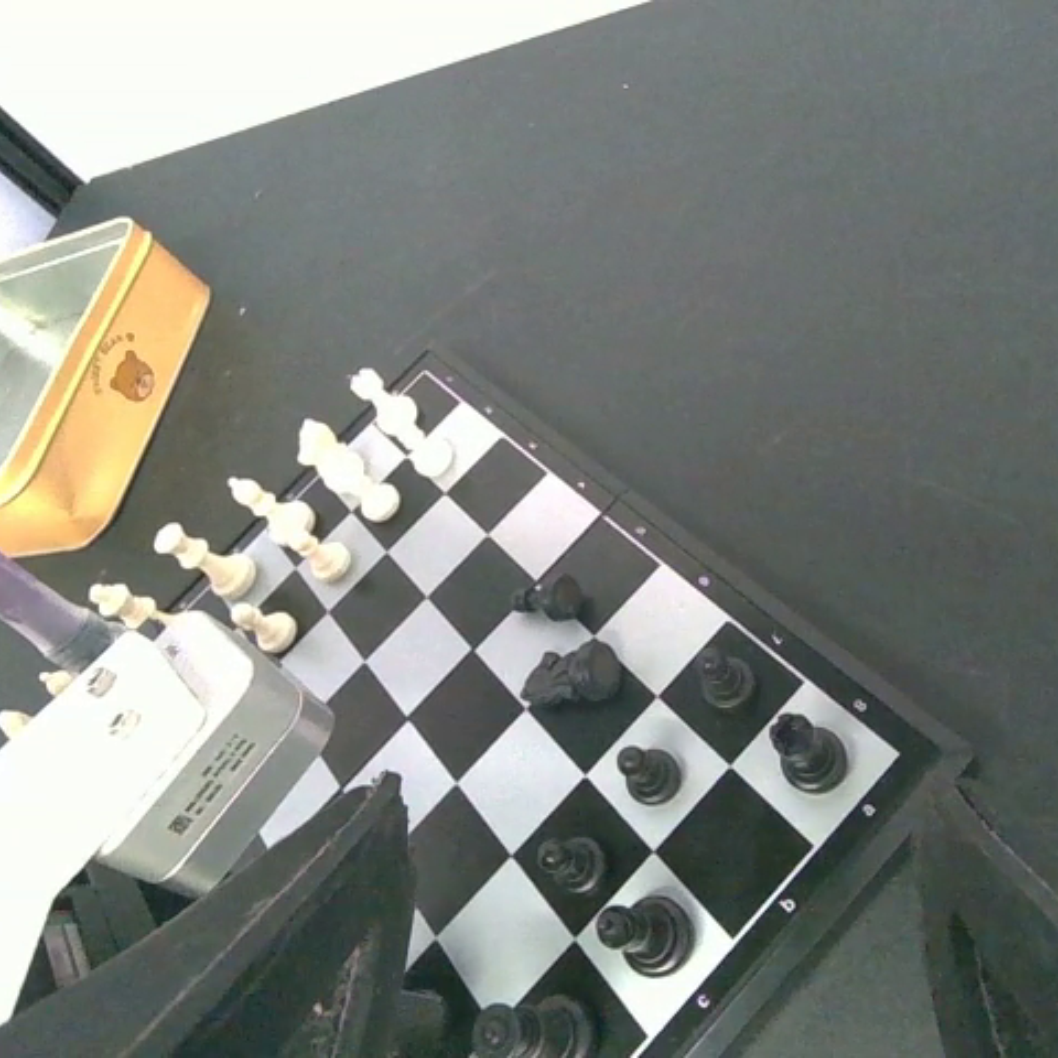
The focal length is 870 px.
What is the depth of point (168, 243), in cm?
57.5
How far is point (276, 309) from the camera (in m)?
0.479
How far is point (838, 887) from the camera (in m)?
0.215
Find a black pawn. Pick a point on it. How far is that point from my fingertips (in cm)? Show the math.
Where the fingertips would meet: at (662, 831), depth ≈ 9.6 cm
Black pawn: at (653, 931), depth ≈ 21.6 cm
Forward = object depth - fingertip depth = 21.6 - 9.6 = 12.0 cm
Right of the fingertips ≈ 0.1 cm
Down from the fingertips ≈ 6.7 cm
Straight-line distance = sqrt(forward^2 + right^2 + down^2) = sqrt(12.0^2 + 0.1^2 + 6.7^2) = 13.7 cm
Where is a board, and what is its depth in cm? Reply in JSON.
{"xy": [417, 651], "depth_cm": 30.1}
